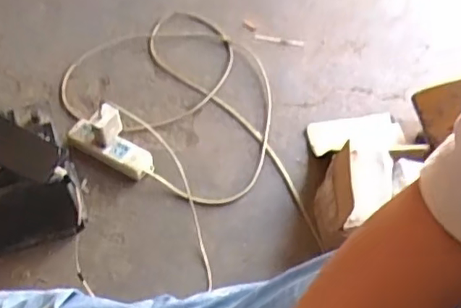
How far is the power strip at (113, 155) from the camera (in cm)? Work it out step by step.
Edge pixels: (73, 126), (153, 170)
Physical size ≈ 17.5 cm
Size in the image = √((153 − 73)² + (170 − 126)²) = 91 px
Focal length ≈ 570 px
Distance from the camera = focal length × physical size / size in the image = 570 × 17.5 / 91 = 109.6 cm
